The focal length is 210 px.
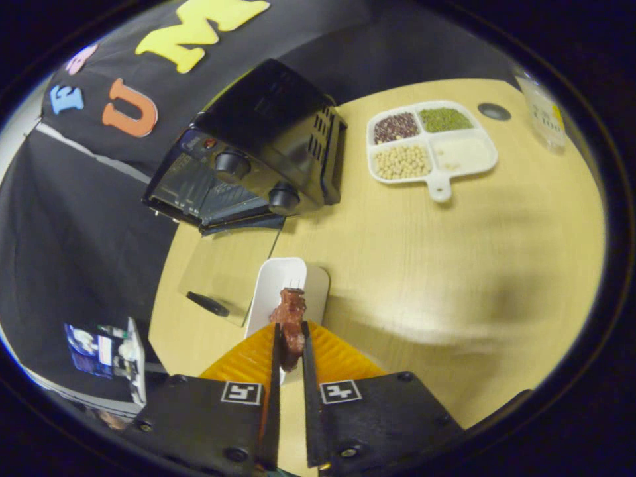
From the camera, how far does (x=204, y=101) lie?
0.43 metres

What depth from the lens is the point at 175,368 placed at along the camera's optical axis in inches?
14.01

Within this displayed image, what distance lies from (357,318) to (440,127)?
0.29 m

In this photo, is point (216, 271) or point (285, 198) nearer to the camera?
point (285, 198)

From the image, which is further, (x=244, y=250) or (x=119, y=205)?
(x=119, y=205)

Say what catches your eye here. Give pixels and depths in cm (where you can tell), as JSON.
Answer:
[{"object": "small white dish", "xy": [279, 285]}, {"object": "clear plastic cup", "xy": [544, 111]}, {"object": "black toaster oven", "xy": [260, 145], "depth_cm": 18.0}, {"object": "dark handle", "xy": [208, 304], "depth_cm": 27.6}, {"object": "pale wooden counter", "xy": [444, 264], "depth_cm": 17.0}, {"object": "white divided tray", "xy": [432, 176], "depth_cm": 19.5}]

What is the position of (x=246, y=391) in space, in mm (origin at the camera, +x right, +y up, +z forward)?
(-25, -67, 56)

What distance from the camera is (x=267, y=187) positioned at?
0.728 ft

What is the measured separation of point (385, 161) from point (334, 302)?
0.20 metres

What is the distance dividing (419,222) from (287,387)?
0.26 metres

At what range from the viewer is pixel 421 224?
0.20 meters

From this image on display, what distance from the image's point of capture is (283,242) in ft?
1.02

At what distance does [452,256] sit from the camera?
6.62 inches

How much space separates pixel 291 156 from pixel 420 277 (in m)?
0.19

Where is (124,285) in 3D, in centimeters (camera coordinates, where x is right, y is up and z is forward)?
(-112.0, -32.0, 82.3)

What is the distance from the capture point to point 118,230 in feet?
2.58

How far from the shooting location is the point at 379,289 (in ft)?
0.65

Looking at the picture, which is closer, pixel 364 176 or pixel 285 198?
pixel 285 198
